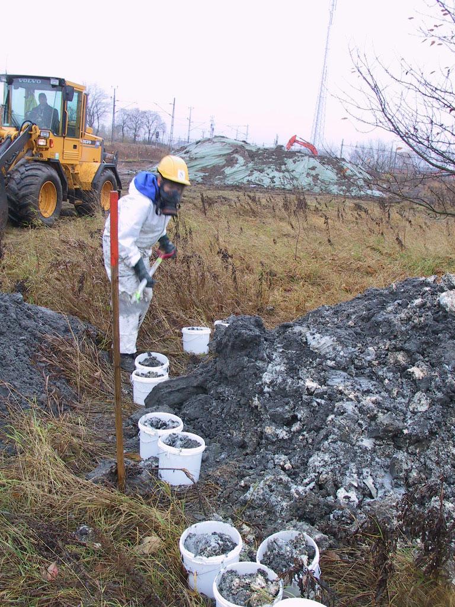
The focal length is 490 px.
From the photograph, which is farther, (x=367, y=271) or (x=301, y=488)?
(x=367, y=271)

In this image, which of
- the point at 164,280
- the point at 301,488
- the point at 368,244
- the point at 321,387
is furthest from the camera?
the point at 368,244

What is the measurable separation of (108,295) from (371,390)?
10.3 ft

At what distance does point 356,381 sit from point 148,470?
4.59 feet

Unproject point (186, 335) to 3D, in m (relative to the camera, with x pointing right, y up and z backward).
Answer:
(-0.40, -0.31, -4.85)

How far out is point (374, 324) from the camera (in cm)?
355

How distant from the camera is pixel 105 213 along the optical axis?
1054cm

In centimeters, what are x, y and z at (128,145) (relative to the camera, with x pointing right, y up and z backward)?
(-936, 1498, -4688)

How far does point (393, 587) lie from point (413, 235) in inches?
332

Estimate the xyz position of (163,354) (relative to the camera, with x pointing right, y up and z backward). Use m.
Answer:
(-0.64, -0.51, -4.94)

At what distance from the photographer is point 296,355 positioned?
3529 mm

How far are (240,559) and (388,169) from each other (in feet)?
13.4

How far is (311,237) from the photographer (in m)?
9.38

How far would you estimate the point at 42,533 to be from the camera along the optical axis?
2.33 metres

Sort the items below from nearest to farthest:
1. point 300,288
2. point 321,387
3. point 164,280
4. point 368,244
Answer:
point 321,387
point 164,280
point 300,288
point 368,244

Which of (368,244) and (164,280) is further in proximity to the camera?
(368,244)

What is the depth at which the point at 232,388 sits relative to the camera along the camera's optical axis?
3.55 meters

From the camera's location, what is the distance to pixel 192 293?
5680mm

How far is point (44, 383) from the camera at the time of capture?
12.3 ft

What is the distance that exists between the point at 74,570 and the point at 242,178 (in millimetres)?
21448

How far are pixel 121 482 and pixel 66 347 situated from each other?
1737mm

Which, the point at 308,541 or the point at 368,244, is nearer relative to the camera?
the point at 308,541

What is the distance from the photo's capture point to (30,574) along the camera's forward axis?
7.05ft
